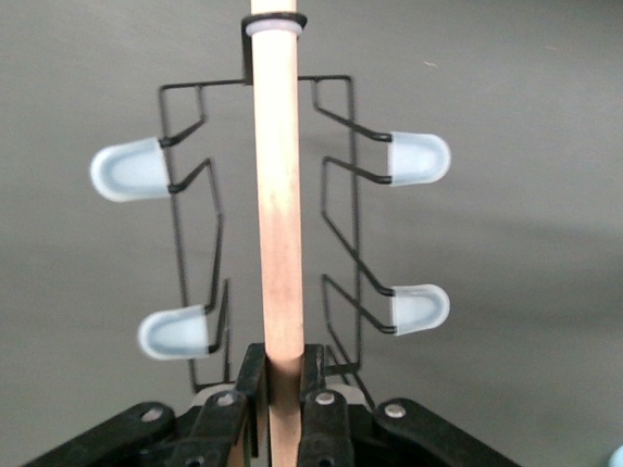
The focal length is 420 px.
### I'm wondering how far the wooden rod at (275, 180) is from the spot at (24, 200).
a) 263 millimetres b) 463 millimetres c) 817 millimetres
b

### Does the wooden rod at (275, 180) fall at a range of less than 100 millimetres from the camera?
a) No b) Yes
a

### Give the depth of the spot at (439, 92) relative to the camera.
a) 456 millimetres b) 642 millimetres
a

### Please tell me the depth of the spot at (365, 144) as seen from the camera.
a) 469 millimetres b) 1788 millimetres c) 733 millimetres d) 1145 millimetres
a

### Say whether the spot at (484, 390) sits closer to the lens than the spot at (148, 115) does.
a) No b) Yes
a

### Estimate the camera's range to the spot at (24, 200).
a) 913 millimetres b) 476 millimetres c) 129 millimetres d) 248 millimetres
b

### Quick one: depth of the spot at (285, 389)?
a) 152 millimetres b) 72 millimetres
a

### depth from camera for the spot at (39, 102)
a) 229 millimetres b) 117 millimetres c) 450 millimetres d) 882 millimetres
c

